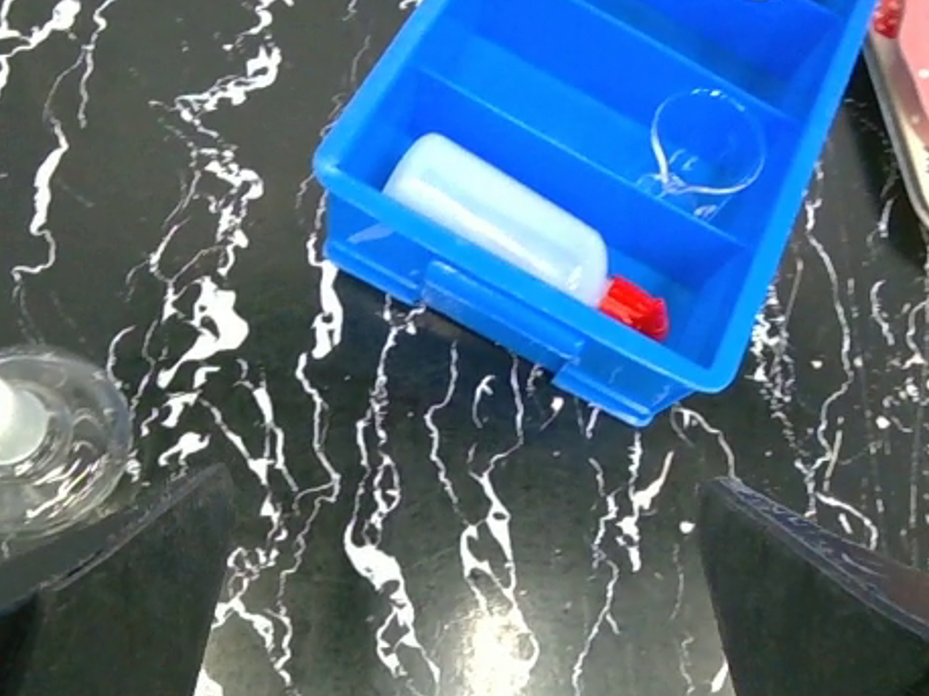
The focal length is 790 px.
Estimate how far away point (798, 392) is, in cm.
43.6
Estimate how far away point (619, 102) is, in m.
0.45
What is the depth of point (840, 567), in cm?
9.7
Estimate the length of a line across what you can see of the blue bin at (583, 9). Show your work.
Actual size ≈ 20.0 cm
Edges: (392, 46), (799, 201)
Apparent size = √((799 - 392)² + (201 - 46)²) = 436 px
